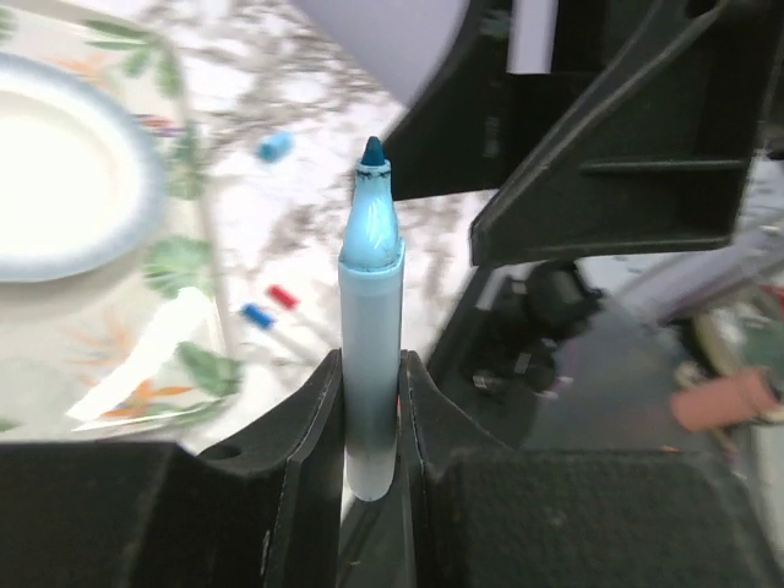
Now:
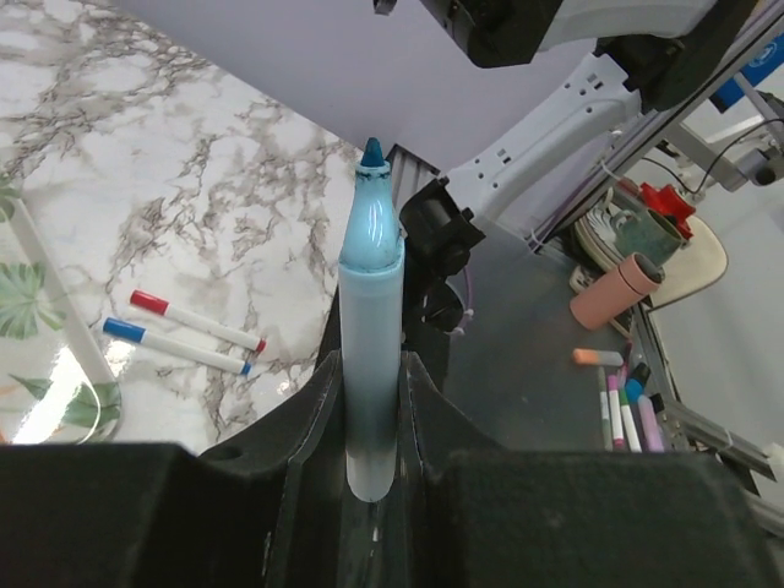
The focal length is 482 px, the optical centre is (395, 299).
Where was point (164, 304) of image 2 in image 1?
[296, 301]
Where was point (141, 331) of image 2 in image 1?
[272, 321]
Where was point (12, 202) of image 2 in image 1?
[198, 185]
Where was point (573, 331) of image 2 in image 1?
[670, 426]
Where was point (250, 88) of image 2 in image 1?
hidden
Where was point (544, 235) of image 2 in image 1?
[663, 321]
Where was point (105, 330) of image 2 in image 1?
[245, 312]
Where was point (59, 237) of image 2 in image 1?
[226, 222]
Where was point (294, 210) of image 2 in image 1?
[424, 240]
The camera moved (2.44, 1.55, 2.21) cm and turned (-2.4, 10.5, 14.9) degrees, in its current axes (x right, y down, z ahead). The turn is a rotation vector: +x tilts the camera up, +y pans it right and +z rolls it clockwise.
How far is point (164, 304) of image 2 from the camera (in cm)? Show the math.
In image 1: (296, 301)
Lens distortion: small
With the camera's turn undone = (296, 301) rotated by (2.4, -10.5, -14.9) degrees = (202, 319)
Disparity in x = 202 - 164 = 38 px
Pixels from centre = 202 - 395 = -193 px
Depth = (focal length * move right - pixels from centre * move ahead) / disparity = (482 * 2.44 - (-193) * 2.21) / 38 = (1176.08 - (-426.53)) / 38 = 1602.61 / 38 = 42.2 cm
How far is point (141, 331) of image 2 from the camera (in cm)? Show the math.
In image 1: (272, 321)
Lens distortion: small
With the camera's turn undone = (272, 321) rotated by (2.4, -10.5, -14.9) degrees = (182, 347)
Disparity in x = 182 - 141 = 41 px
Pixels from centre = 182 - 395 = -213 px
Depth = (focal length * move right - pixels from centre * move ahead) / disparity = (482 * 2.44 - (-213) * 2.21) / 41 = (1176.08 - (-470.73)) / 41 = 1646.81 / 41 = 40.2 cm
